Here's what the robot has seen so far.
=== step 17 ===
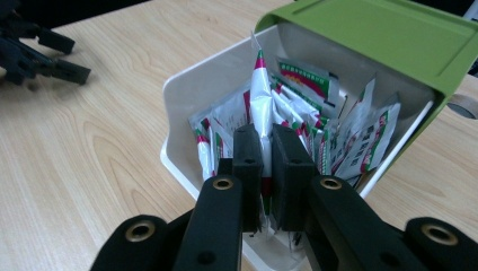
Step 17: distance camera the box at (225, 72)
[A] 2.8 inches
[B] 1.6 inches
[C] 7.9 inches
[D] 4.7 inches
[C] 7.9 inches
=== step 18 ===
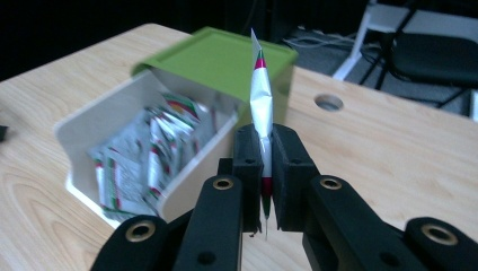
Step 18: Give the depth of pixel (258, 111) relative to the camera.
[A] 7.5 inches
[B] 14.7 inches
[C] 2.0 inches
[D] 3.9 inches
[D] 3.9 inches
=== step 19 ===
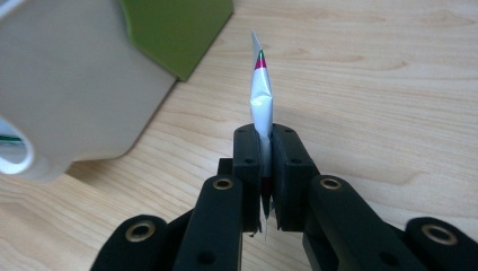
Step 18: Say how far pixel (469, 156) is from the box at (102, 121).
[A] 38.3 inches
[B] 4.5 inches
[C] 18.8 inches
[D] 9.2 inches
[C] 18.8 inches
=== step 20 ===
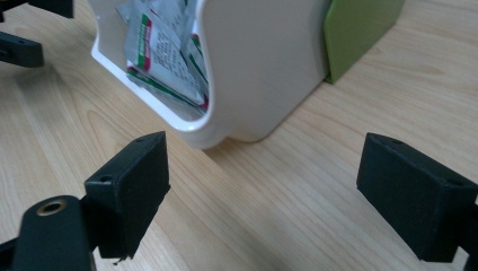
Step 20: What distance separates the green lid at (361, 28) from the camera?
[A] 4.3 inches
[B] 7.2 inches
[B] 7.2 inches
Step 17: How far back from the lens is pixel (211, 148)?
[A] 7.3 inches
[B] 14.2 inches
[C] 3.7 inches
[A] 7.3 inches
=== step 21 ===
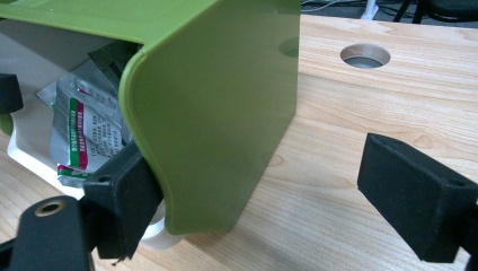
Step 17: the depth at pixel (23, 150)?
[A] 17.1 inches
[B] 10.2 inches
[B] 10.2 inches
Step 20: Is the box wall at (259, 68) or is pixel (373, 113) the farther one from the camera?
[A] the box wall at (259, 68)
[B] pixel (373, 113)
[B] pixel (373, 113)
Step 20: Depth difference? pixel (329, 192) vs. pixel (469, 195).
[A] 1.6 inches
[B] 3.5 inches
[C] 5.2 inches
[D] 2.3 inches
[B] 3.5 inches
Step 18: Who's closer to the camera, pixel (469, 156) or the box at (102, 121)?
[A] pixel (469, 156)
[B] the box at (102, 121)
[B] the box at (102, 121)
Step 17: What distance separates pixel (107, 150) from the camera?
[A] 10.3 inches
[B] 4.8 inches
[A] 10.3 inches
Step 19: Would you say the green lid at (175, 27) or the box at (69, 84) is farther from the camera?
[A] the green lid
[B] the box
[A] the green lid
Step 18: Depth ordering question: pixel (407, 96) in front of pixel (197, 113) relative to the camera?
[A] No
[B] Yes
[A] No
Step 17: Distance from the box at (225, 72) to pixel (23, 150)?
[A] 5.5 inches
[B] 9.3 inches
[B] 9.3 inches
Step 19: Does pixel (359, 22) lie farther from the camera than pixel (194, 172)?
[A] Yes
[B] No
[A] Yes
